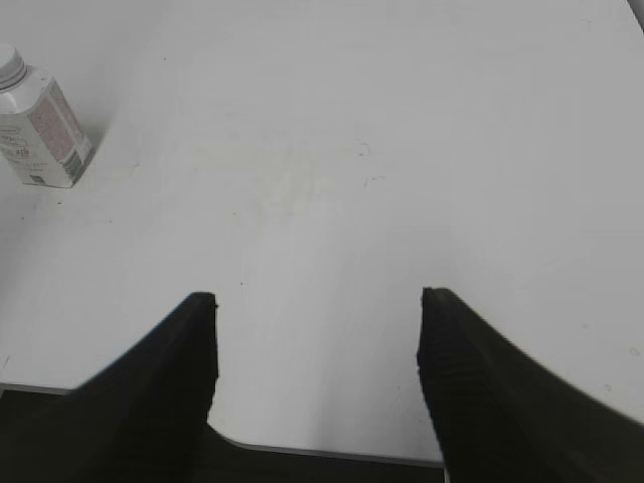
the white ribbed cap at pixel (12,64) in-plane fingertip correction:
219 millimetres to the left, 28 millimetres up
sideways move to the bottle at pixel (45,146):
210 millimetres to the left
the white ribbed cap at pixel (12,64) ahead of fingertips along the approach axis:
286 millimetres
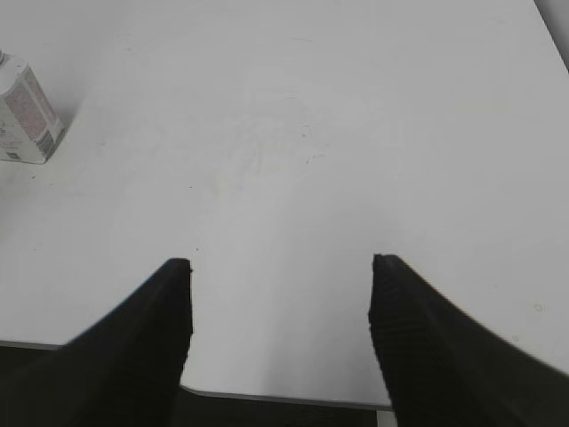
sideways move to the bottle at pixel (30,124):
221 millimetres to the left
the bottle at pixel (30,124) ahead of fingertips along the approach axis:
295 millimetres
